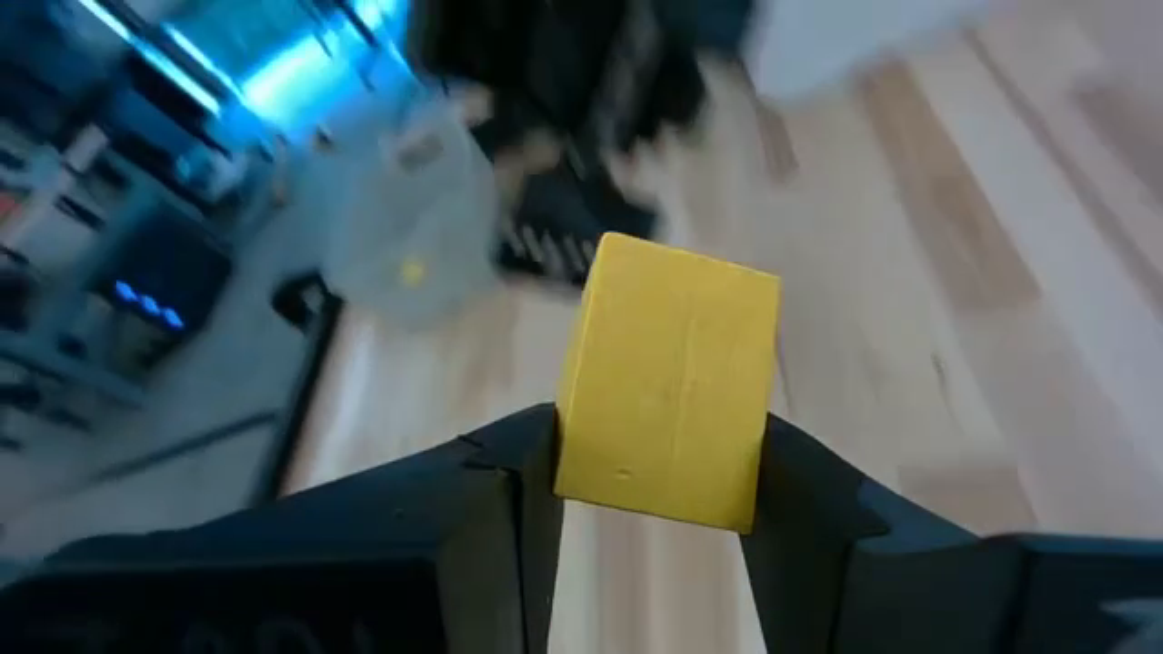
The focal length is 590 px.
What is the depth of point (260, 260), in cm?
330.4
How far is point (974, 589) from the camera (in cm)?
4.4
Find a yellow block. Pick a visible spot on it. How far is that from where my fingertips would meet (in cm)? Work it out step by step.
Where the fingertips would meet: at (642, 436), depth ≈ 11.0 cm
Yellow block: at (667, 375), depth ≈ 9.7 cm
Ahead = object depth - fingertip depth = 9.7 - 11.0 = -1.3 cm
Right of the fingertips ≈ 0.3 cm
Down from the fingertips ≈ -1.2 cm
Total distance = sqrt(ahead^2 + right^2 + down^2) = sqrt((-1.3)^2 + 0.3^2 + (-1.2)^2) = 1.8 cm
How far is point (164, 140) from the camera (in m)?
3.870
